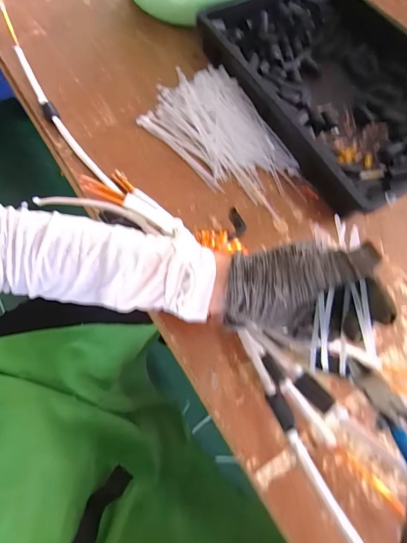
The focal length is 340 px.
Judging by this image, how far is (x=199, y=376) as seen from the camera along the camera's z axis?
366 millimetres

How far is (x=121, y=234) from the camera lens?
1.002 ft

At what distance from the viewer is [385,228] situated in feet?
1.412

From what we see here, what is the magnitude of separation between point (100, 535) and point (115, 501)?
0.035 meters

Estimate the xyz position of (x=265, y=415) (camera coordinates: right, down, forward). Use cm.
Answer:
(5.5, 13.0, 36.3)

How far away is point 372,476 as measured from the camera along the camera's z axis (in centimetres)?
35.8

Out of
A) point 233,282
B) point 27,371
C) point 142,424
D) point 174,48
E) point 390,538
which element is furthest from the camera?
point 142,424

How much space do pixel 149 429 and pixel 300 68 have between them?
0.601m

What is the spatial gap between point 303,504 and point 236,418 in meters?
0.083

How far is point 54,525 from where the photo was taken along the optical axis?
15.24 inches

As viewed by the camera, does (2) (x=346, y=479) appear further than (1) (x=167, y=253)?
Yes

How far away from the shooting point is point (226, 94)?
17.50 inches

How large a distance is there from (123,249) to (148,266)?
2.7 cm

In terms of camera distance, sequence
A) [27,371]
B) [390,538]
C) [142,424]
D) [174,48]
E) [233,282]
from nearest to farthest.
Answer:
[233,282], [390,538], [27,371], [174,48], [142,424]

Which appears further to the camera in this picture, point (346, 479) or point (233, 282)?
point (346, 479)

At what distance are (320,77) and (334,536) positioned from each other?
1.770 feet

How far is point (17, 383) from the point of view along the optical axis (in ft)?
1.315

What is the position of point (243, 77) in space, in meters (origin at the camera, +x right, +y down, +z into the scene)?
(0.053, -0.267, 0.440)

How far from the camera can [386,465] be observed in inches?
14.33

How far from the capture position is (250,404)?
36.4cm

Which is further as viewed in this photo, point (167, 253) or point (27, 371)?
point (27, 371)

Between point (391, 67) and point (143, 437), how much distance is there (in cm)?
64.7

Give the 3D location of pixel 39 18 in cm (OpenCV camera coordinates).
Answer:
(-27.6, -42.7, 48.7)
